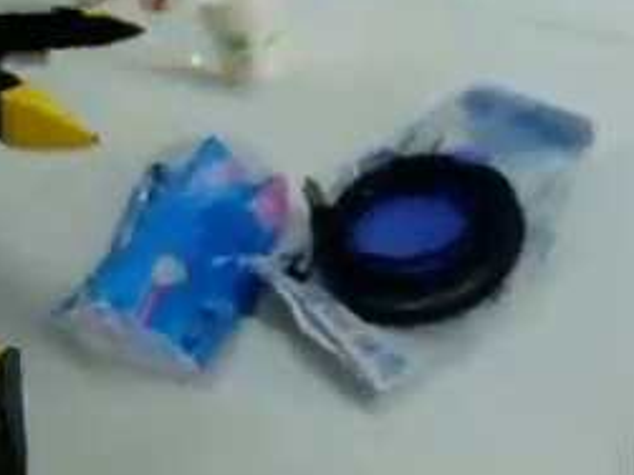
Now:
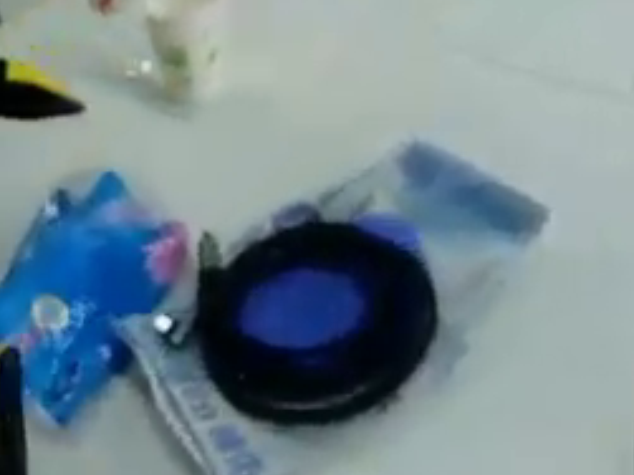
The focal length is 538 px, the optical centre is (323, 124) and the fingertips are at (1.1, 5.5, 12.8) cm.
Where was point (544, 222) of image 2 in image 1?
[592, 136]
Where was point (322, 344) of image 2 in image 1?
[434, 253]
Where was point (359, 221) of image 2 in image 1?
[441, 151]
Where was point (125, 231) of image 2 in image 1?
[228, 190]
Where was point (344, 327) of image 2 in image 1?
[450, 237]
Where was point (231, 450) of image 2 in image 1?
[373, 354]
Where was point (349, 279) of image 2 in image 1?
[444, 199]
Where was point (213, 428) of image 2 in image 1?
[353, 337]
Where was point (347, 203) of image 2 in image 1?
[423, 143]
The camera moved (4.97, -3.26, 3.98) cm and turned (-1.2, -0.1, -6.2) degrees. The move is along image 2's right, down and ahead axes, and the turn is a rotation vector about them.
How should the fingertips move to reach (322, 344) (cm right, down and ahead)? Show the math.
Match in image 1: (434, 253)
Lens distortion: large, but it mostly cancels out here
Corrected for the turn = (434, 253) rotated by (1.2, 0.1, 6.2) degrees = (421, 252)
Parallax in x = 421 - 322 = 99 px
Pixels from centre = 421 - 323 = 98 px
Depth = (focal length * move right - pixels from centre * move ahead) / parallax = (538 * 4.97 - 98 * 3.98) / 99 = (2673.86 - 390.04) / 99 = 2283.82 / 99 = 23.1 cm
Right of the camera ~ -0.1 cm
Down from the camera ~ 10.1 cm
From the fingertips = (right, down, depth) - fingertips = (-0.1, 10.1, 23.1) - (1.1, 5.5, 12.8) = (-1.2, 4.6, 10.3) cm
Between the fingers? no
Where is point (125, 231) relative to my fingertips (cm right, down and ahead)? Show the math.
Match in image 1: (228, 190)
Lens distortion: too large to triangulate
Depth by eye ~ 27.8 cm
Right of the camera ~ -11.0 cm
Down from the camera ~ 5.9 cm
From the fingertips = (right, down, depth) - fingertips = (-11.0, 5.9, 27.8) - (1.1, 5.5, 12.8) = (-12.1, 0.4, 15.0) cm
Between the fingers? no
